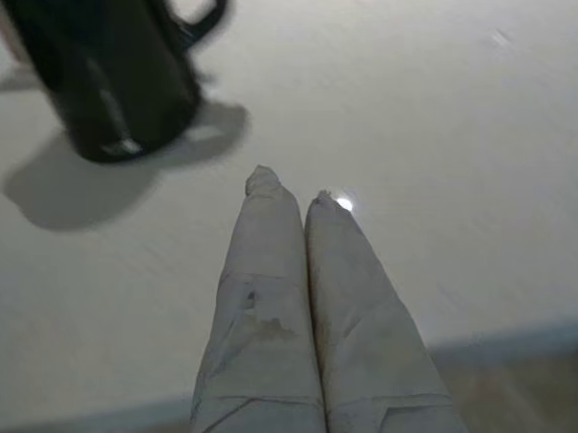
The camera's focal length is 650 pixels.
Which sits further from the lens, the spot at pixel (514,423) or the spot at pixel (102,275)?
spot at pixel (514,423)
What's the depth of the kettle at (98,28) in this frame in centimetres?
53
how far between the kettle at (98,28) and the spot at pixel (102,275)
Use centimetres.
20
